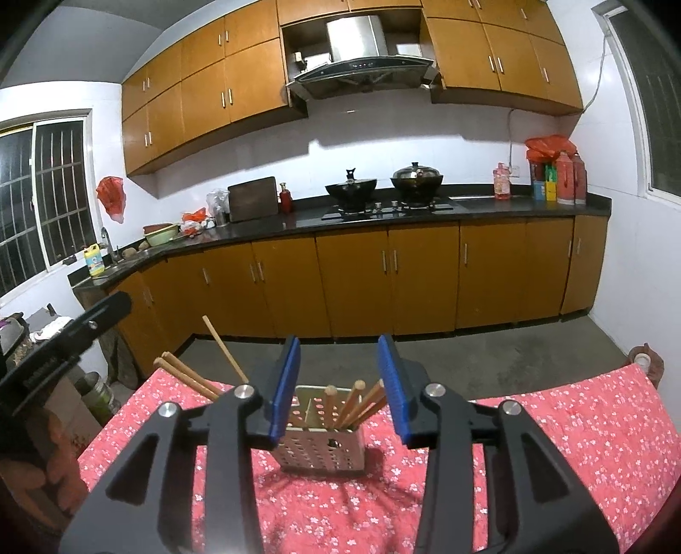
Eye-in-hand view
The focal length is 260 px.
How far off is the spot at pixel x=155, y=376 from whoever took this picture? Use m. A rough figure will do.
0.5 meters.
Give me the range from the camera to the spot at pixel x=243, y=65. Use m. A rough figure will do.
1.2 meters.
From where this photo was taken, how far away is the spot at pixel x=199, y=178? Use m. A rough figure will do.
1.9 meters.
